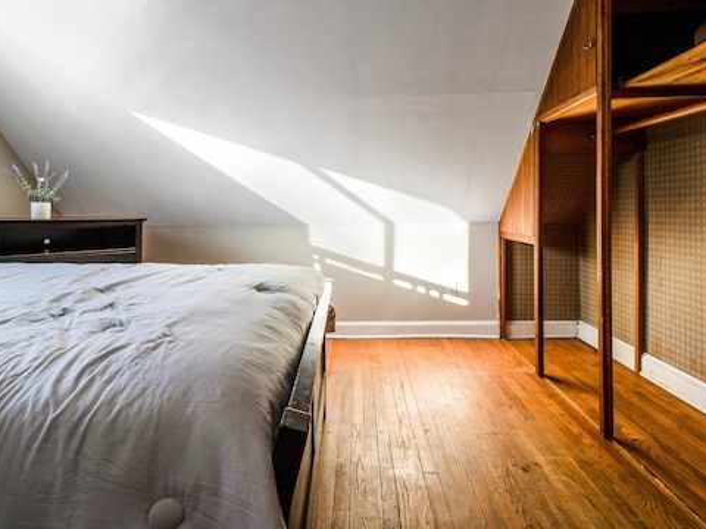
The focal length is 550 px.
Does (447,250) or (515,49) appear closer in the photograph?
(515,49)

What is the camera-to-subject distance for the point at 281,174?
11.8 feet

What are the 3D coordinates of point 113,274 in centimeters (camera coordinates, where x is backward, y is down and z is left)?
(-202, 4, 90)

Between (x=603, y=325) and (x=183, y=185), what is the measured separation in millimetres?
2716

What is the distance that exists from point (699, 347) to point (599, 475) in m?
1.04

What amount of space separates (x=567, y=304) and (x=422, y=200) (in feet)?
4.26

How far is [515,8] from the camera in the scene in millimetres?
2556

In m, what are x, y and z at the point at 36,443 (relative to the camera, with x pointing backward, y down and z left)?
(-0.78, 0.26, 0.47)

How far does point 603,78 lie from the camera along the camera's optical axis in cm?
223

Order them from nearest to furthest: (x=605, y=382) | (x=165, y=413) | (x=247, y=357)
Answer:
(x=165, y=413) < (x=247, y=357) < (x=605, y=382)

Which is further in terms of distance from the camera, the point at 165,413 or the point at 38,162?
the point at 38,162

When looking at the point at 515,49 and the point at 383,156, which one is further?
the point at 383,156

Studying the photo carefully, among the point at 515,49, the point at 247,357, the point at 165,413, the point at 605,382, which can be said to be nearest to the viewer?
the point at 165,413

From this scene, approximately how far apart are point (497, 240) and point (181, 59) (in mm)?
2434

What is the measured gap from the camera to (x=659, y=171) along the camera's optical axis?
2943mm

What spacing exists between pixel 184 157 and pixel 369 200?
1.27 m

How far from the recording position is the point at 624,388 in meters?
2.90

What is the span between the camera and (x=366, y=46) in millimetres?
2746

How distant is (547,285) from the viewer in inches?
156

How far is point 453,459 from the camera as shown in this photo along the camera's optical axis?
2106mm

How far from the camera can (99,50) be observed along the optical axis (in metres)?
2.87

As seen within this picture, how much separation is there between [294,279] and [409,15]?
4.83 ft

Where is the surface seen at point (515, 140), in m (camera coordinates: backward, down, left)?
(-3.32, -0.74, -0.97)
